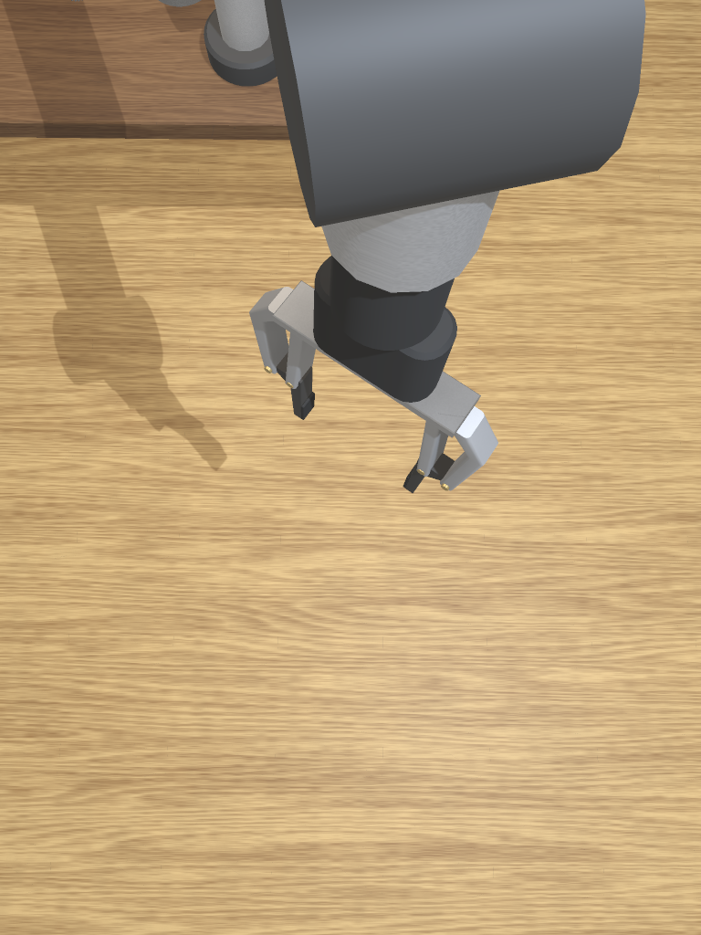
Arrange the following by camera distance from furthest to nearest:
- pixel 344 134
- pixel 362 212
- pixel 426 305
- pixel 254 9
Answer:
pixel 254 9
pixel 426 305
pixel 362 212
pixel 344 134

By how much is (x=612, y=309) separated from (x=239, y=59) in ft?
2.888

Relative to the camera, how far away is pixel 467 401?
35.6cm

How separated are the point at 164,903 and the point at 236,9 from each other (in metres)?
1.257

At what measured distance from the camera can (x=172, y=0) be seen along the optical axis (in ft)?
2.952

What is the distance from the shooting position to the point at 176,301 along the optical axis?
4.849 feet

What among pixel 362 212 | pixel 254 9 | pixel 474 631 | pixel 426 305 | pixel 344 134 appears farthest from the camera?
pixel 474 631

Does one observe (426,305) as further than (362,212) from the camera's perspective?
Yes

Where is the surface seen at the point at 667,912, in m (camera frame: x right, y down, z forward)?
(0.504, 0.708, 1.267)

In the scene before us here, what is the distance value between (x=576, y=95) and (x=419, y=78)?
36 millimetres

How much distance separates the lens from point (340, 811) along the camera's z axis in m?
1.296

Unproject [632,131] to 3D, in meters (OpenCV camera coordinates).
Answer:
(0.550, -0.657, 1.555)

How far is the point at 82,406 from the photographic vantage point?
1.436 m

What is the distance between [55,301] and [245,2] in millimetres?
830

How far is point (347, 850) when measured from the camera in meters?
1.284

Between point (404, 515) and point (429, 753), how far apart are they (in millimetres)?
398

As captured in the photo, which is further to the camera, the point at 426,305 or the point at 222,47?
the point at 222,47

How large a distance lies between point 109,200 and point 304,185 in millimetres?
1450

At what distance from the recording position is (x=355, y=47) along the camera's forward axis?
16.5 centimetres

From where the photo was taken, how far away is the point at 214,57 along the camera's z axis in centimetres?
85.9

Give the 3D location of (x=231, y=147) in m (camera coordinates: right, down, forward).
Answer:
(-0.231, -0.620, 1.544)

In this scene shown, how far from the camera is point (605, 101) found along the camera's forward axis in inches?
7.04
